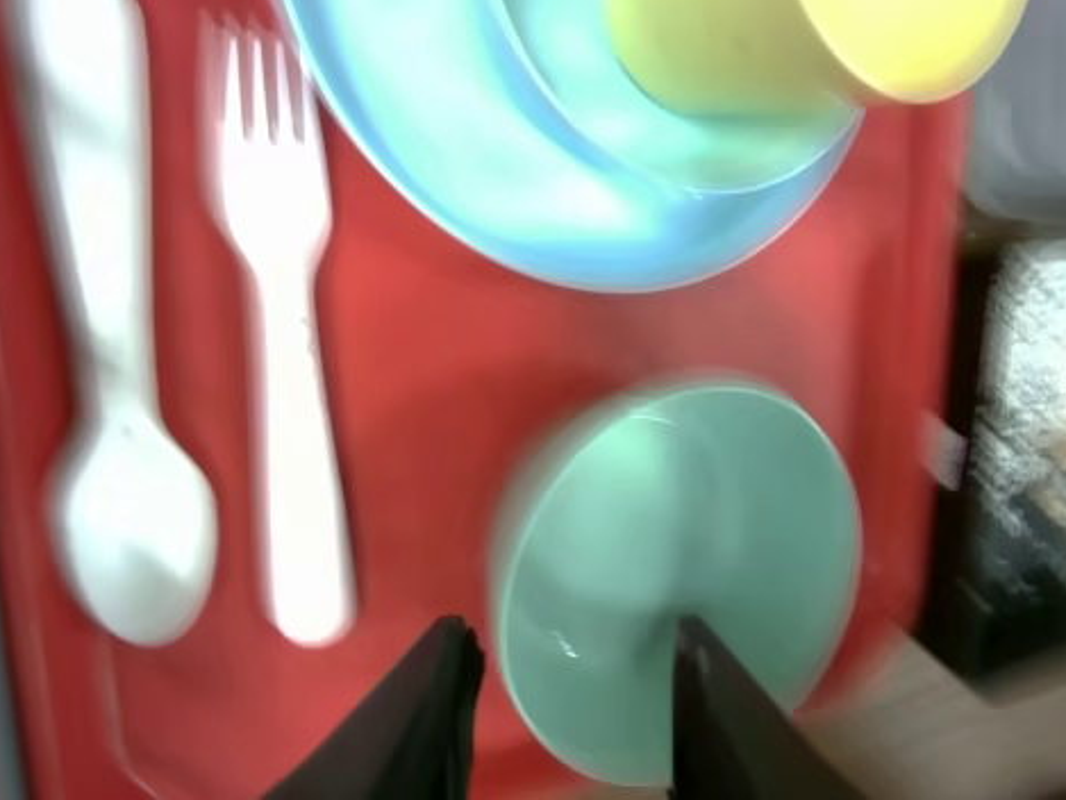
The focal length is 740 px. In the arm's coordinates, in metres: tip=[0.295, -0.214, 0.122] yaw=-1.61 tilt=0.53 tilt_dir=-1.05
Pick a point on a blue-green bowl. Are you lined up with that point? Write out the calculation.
Blue-green bowl: at (712, 576)
Going straight down, the gripper lands at: (368, 431)
Gap right in the picture ≈ 0.110 m
Gap up in the picture ≈ -0.058 m
Picture right, in the arm's axes = (cos(yaw), sin(yaw)) = (cos(-1.61), sin(-1.61)) = (-0.039, -0.999)
Picture up, in the arm's axes = (-sin(yaw), cos(yaw)) = (0.999, -0.039)
Move = gap right * picture right + gap up * picture up = 0.110 * (-0.039, -0.999) + (-0.058) * (0.999, -0.039) = (-0.062, -0.108) m
Goal = tip + move = (0.295, -0.214) + (-0.062, -0.108) = (0.233, -0.322) m
Length of the move = sqrt((-0.062)^2 + (-0.108)^2) = 0.125 m
Lined up (within 0.02 m)? 0.125 >= 0.02, so no
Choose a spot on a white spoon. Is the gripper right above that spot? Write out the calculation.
White spoon: at (110, 439)
Going straight down, the gripper lands at: (368, 431)
Gap right in the picture ≈ -0.063 m
Gap up in the picture ≈ 0.005 m
Picture right, in the arm's axes = (cos(yaw), sin(yaw)) = (cos(-1.61), sin(-1.61)) = (-0.039, -0.999)
Picture up, in the arm's axes = (-sin(yaw), cos(yaw)) = (0.999, -0.039)
Move = gap right * picture right + gap up * picture up = -0.063 * (-0.039, -0.999) + 0.005 * (0.999, -0.039) = (0.007, 0.063) m
Goal = tip + move = (0.295, -0.214) + (0.007, 0.063) = (0.302, -0.151) m
Length of the move = sqrt(0.007^2 + 0.063^2) = 0.063 m
Lined up (within 0.02 m)? 0.063 >= 0.02, so no
